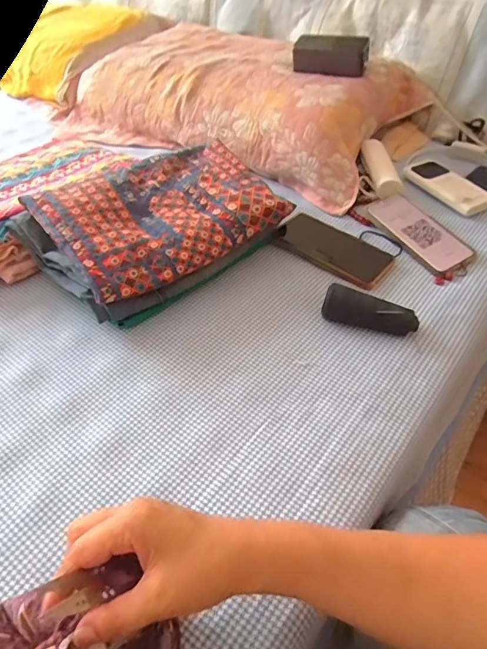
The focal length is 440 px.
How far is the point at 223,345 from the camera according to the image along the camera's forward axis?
51.5cm

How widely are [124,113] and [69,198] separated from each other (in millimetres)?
435

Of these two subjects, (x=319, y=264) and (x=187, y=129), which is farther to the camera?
(x=187, y=129)

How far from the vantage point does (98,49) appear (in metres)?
1.008

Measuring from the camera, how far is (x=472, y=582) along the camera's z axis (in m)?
0.276

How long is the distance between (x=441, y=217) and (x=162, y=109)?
0.545 m

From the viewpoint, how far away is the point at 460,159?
0.808 metres

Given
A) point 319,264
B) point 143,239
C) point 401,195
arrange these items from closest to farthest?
point 143,239, point 319,264, point 401,195

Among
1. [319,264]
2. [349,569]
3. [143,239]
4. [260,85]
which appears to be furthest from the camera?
[260,85]

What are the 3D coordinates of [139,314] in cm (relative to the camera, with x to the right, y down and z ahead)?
(-12.6, -1.2, 53.8)

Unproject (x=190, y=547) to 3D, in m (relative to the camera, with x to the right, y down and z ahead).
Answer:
(-0.031, 0.133, 0.264)

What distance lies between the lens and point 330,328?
0.538 meters

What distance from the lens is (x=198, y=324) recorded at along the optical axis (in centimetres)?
53.7

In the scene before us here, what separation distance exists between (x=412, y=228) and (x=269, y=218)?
8.68 inches

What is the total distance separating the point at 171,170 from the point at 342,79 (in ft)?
1.158

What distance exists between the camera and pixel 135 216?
1.876 feet

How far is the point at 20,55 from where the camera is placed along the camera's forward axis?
3.511 feet

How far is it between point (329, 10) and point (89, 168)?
628 millimetres

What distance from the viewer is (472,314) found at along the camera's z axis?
0.554 metres

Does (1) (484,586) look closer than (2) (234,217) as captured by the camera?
Yes

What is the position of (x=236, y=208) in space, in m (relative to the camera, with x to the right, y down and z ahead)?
(-0.009, -0.151, 0.575)

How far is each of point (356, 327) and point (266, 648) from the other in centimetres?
33.5

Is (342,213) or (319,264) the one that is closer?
(319,264)
